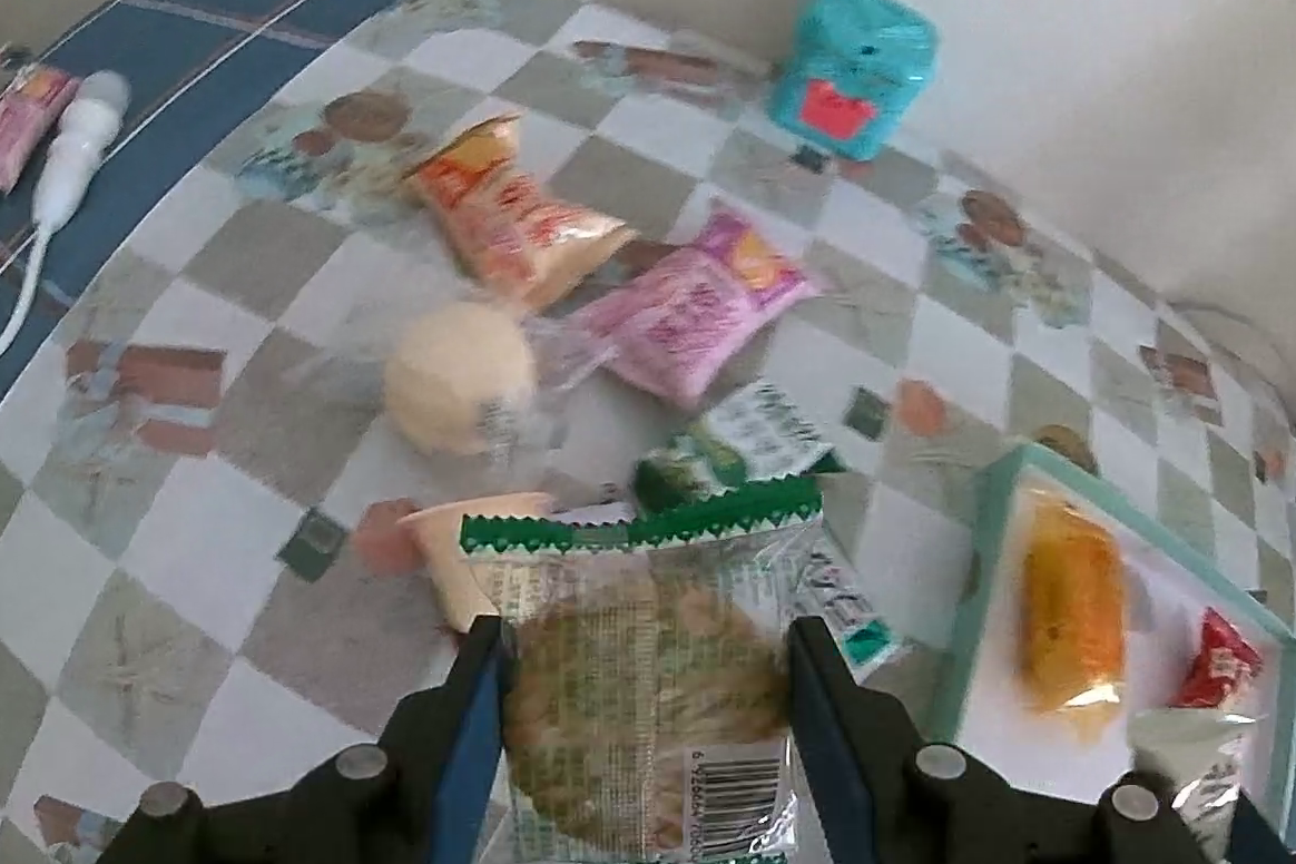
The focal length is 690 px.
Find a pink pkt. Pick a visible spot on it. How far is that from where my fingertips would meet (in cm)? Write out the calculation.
Where the fingertips would meet: at (641, 639), depth ≈ 13.1 cm
Pink pkt: at (691, 308), depth ≈ 26.5 cm
Ahead = object depth - fingertip depth = 26.5 - 13.1 = 13.4 cm
Right of the fingertips ≈ 2.0 cm
Down from the fingertips ≈ -9.5 cm
Total distance = √(ahead² + right² + down²) = √(13.4² + 2.0² + (-9.5)²) = 16.5 cm
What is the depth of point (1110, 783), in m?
0.25
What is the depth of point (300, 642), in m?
0.22
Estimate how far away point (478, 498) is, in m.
0.25
